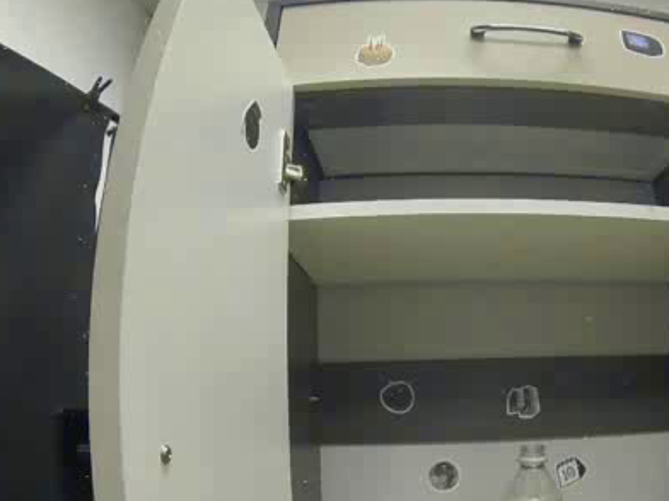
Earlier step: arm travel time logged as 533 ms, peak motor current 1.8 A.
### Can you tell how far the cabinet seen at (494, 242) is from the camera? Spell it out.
five hundred fifty-eight millimetres

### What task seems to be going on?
Unclear, possibly something involving the open cabinet

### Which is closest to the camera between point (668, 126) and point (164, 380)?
point (164, 380)

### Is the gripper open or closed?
I can't tell, because the gripper's fingers aren't clearly visible.

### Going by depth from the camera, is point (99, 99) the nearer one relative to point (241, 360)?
no

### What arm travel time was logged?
533 ms

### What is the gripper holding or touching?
The gripper isn't clearly visible, so I can't tell whether it is holding or touching anything.

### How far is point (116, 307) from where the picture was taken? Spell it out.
one hundred ninety-seven millimetres

